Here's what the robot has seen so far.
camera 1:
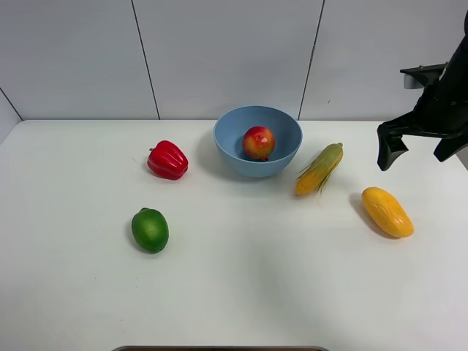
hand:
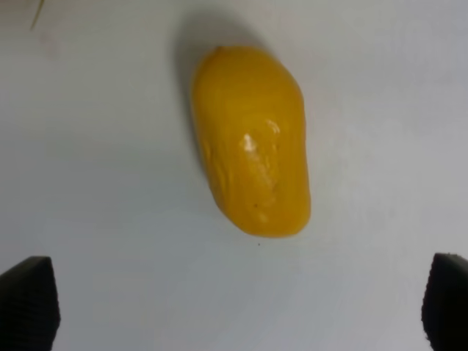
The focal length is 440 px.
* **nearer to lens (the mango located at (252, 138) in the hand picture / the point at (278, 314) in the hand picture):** the mango located at (252, 138) in the hand picture
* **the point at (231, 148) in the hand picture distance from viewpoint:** 0.225 m
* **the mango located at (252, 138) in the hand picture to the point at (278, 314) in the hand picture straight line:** 0.162 m
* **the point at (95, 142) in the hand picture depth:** 0.276 m
